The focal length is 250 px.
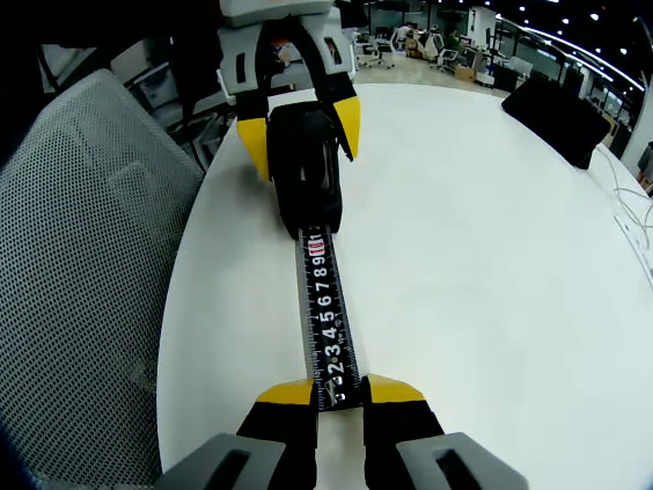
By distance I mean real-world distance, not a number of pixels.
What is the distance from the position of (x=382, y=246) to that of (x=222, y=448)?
16.0 cm

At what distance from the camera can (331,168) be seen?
15.7cm

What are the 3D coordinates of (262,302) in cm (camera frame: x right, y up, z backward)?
(-4.3, -3.8, -15.8)

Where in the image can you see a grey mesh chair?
(71, 246)

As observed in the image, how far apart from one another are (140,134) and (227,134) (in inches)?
6.53

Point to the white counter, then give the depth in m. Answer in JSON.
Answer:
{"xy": [475, 280], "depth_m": 0.153}

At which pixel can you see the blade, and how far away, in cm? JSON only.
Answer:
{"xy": [322, 309], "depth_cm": 13.6}

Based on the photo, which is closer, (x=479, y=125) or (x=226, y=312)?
(x=226, y=312)

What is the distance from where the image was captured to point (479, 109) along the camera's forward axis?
0.372 m

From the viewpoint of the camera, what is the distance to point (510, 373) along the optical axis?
108 millimetres

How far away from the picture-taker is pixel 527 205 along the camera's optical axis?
0.650 feet

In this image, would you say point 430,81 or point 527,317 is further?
point 430,81

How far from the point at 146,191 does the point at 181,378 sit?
0.596ft

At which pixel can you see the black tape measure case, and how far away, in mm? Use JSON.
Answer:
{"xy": [303, 182], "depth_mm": 157}

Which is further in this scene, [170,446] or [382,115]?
[382,115]

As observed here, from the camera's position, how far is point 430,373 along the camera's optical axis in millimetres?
119

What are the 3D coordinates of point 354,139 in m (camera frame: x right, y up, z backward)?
(0.021, 0.081, -0.177)

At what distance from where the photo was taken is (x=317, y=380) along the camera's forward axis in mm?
110

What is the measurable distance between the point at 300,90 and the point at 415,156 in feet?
1.122

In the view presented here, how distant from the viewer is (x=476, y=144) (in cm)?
27.5

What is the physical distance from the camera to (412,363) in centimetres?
12.5
